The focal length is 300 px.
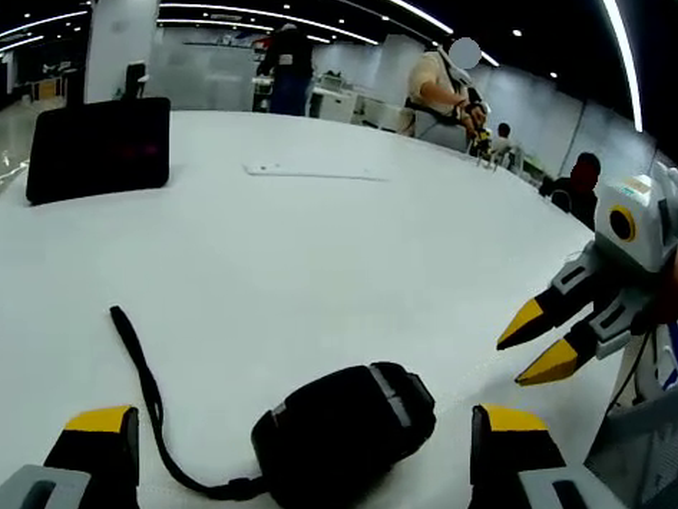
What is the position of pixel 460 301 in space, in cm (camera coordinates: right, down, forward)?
(14.7, 5.5, 34.0)

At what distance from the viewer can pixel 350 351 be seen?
0.237 m

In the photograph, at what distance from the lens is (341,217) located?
0.436 metres

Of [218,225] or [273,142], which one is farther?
[273,142]

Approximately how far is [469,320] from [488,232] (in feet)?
1.080

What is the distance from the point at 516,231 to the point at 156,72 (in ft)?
4.320

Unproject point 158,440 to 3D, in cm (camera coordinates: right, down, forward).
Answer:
(-9.9, 10.3, 12.3)

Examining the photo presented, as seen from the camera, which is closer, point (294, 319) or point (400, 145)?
point (294, 319)

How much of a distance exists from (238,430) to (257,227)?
245 millimetres

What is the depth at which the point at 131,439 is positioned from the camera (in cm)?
6.9

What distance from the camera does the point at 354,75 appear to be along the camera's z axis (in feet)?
19.122

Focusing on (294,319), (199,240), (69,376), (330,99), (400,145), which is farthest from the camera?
(330,99)

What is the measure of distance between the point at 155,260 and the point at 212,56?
1.124m

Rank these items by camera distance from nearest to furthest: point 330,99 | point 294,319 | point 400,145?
1. point 294,319
2. point 400,145
3. point 330,99

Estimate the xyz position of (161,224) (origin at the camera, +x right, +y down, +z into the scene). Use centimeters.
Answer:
(-20.4, -3.7, 30.8)

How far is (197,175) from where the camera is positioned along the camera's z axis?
17.24 inches

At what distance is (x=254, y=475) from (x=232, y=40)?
662.7 cm

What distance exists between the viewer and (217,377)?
0.184 meters

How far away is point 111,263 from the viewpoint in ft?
0.772

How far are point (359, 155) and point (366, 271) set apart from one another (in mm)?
518

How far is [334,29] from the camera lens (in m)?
5.134

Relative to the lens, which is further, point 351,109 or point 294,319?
point 351,109

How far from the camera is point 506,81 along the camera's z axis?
4825 millimetres
